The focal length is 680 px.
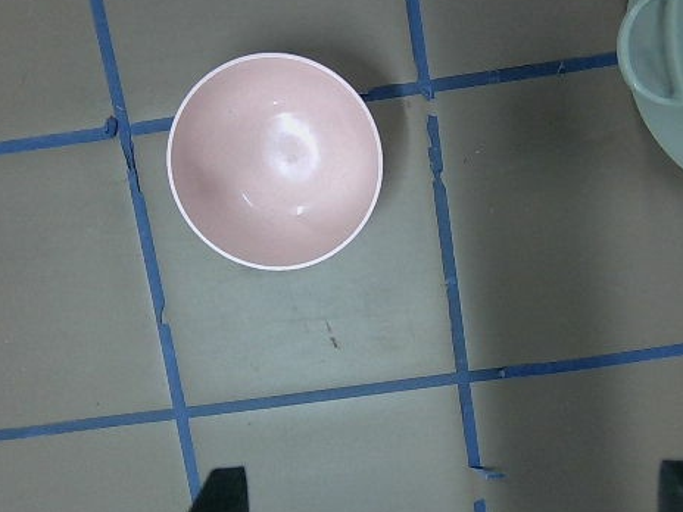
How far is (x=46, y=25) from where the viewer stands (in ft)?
1.754

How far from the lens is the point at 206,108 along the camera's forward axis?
0.489 m

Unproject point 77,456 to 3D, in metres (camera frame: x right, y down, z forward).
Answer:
(-0.224, 0.171, 0.607)

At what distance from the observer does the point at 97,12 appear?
0.529 meters

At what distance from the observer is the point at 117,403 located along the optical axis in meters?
0.593

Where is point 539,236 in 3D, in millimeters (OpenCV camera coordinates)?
(157, -16, 528)

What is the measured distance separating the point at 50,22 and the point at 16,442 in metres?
0.350

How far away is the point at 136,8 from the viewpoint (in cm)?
52.5

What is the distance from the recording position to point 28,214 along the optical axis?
0.567 m

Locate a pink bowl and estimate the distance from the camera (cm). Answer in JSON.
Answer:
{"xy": [274, 159], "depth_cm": 53.2}

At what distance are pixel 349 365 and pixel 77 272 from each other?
234 mm

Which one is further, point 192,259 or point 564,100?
point 192,259

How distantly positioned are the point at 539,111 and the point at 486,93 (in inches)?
1.69

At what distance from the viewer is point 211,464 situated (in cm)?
59.6

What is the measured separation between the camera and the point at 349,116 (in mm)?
489

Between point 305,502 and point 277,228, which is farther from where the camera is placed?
point 305,502

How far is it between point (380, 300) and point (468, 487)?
0.180 m

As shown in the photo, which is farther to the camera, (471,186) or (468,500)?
(468,500)
